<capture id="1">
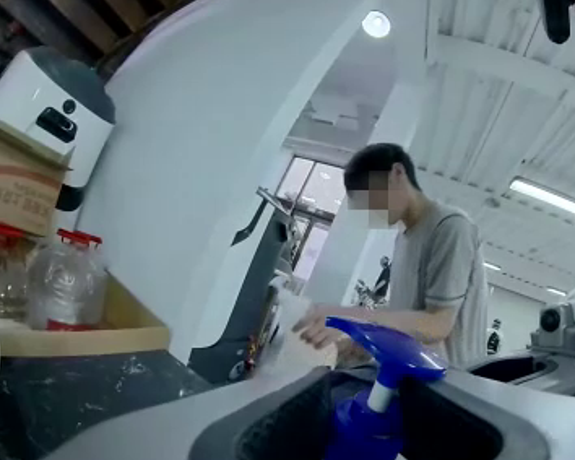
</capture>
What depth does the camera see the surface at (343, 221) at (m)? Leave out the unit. 1.45
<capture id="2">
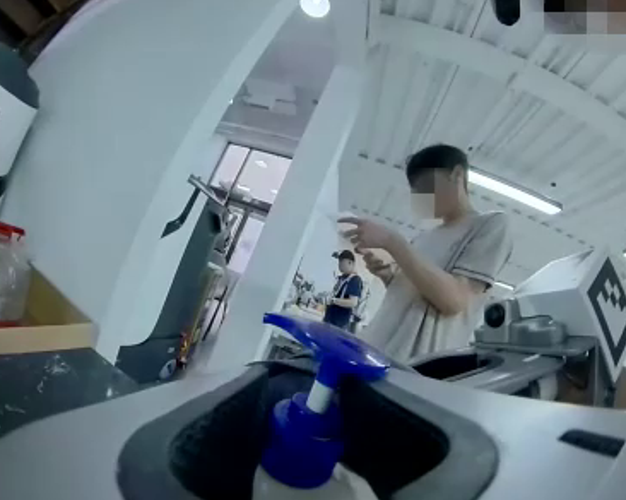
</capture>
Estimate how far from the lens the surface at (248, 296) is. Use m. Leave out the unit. 1.38
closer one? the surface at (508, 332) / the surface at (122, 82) surface at (508, 332)
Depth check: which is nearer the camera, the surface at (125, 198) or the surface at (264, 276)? surface at (125, 198)
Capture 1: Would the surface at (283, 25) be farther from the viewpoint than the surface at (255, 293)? No
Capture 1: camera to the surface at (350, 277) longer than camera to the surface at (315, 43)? Yes
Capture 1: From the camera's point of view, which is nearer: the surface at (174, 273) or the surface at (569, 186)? surface at (174, 273)
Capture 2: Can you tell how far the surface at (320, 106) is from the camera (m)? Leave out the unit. 1.59
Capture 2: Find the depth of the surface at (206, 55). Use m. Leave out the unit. 0.69
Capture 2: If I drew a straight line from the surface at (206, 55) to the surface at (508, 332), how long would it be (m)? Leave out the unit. 1.01
